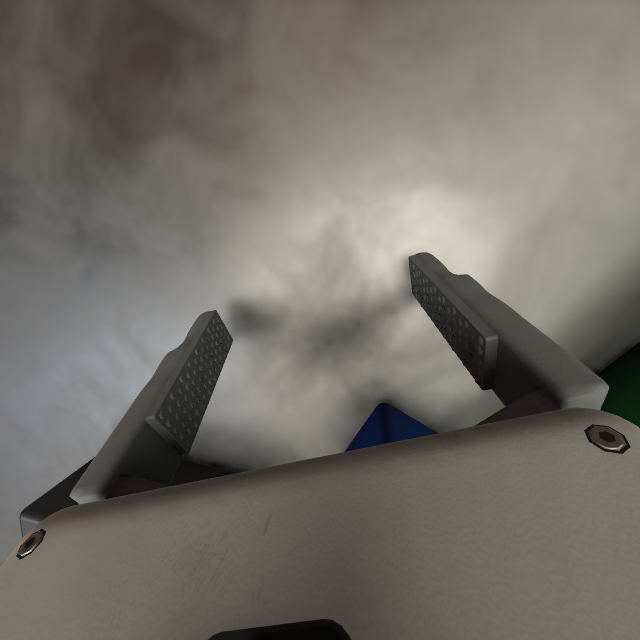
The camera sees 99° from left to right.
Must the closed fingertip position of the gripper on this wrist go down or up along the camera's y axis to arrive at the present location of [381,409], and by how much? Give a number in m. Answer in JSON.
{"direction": "down", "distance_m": 0.060}

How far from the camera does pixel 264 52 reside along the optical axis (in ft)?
0.435

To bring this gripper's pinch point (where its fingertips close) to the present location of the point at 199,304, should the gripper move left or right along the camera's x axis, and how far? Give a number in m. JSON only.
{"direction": "left", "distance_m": 0.071}

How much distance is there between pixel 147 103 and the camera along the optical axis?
0.146 m

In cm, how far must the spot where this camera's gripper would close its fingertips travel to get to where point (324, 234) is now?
3.7

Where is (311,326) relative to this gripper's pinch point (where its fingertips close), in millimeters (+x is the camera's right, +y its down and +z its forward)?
(-2, 14, 13)

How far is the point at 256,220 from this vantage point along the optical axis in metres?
0.150

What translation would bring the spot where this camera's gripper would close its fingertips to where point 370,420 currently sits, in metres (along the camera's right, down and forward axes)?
(0.032, 0.067, 0.008)

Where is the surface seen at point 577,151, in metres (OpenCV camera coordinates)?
(0.116, -0.076, 0.122)

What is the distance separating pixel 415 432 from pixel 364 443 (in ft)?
0.090

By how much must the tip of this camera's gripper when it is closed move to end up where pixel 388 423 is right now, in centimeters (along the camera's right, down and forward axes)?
(3.8, 6.2, -0.9)

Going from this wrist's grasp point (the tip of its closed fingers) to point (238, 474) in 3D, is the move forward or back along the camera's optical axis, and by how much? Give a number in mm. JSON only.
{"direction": "back", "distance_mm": 96}

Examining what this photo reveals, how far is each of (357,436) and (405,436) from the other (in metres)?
0.035

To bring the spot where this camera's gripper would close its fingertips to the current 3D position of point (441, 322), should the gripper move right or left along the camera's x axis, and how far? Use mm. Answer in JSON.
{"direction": "right", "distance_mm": 53}

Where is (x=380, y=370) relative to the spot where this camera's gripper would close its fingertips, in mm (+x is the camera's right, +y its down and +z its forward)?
(39, 39, 12)

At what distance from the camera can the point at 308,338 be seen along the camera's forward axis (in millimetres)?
161

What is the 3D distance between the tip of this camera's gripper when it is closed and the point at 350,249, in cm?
3.4

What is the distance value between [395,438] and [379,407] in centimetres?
2.8

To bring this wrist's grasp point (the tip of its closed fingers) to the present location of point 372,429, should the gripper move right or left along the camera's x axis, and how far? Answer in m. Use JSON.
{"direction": "right", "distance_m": 0.031}

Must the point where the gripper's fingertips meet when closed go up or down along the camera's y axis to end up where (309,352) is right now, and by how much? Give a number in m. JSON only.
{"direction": "down", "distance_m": 0.029}
